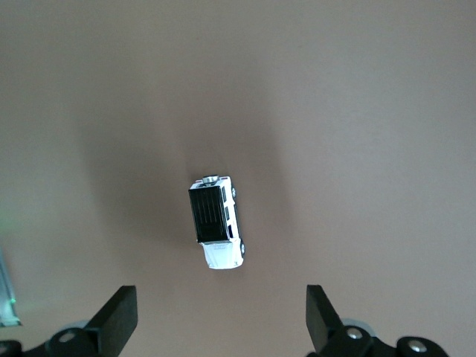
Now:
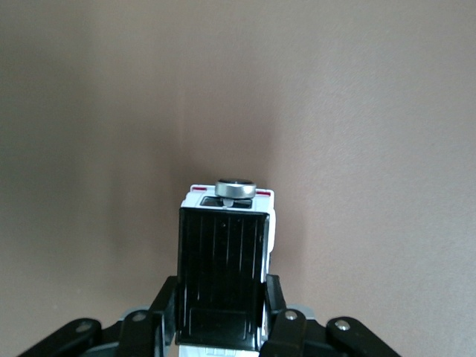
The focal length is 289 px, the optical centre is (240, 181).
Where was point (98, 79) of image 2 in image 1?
[163, 216]
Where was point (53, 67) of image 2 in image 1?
[145, 215]
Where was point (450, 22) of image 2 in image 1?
[294, 160]
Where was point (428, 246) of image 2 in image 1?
[319, 250]
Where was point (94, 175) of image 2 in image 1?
[172, 254]
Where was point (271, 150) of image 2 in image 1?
[240, 227]
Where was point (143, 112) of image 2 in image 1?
[185, 224]
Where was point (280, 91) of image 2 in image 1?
[236, 203]
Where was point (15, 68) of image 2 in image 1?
[130, 219]
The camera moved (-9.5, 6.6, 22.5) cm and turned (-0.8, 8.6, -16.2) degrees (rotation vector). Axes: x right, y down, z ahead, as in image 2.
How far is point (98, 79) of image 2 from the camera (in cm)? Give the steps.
In image 1: (163, 216)
Lens distortion: small
Corrected for the turn = (163, 216) rotated by (0.8, -8.6, 16.2) degrees = (108, 183)
Shift in y = 183 - 79 = 104 px
Pixels from centre = 183 - 181 = 2 px
Depth = (focal length * move down - pixels from centre * move ahead) / shift = (289 * 6.6 - 2 * 22.5) / 104 = (1907.4 - 45) / 104 = 1862.4 / 104 = 17.9 cm
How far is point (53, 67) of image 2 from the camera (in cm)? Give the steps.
In image 1: (145, 215)
Lens distortion: small
Corrected for the turn = (145, 215) rotated by (0.8, -8.6, 16.2) degrees = (89, 177)
Shift in y = 177 - 67 = 110 px
Pixels from centre = 177 - 181 = -4 px
Depth = (focal length * move down - pixels from centre * move ahead) / shift = (289 * 6.6 - (-4) * 22.5) / 110 = (1907.4 - (-90)) / 110 = 1997.4 / 110 = 18.2 cm
